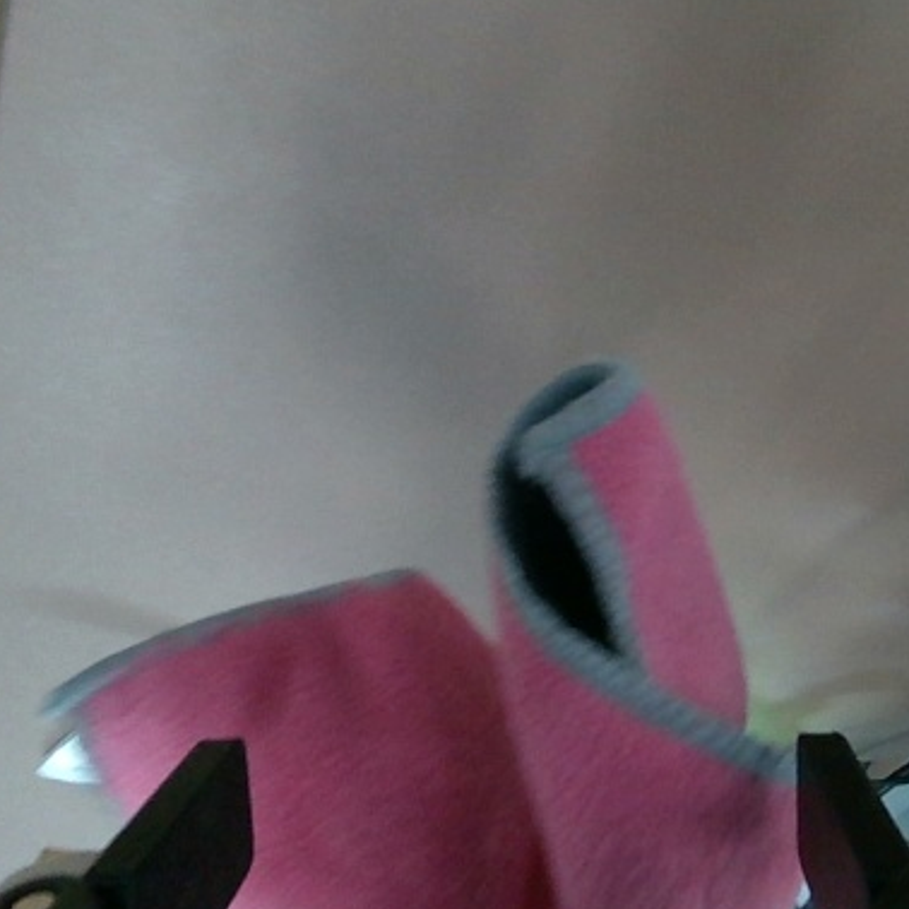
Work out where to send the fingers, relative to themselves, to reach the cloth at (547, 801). Right by 0.2 in; down by 0.1 in; back by 0.5 in
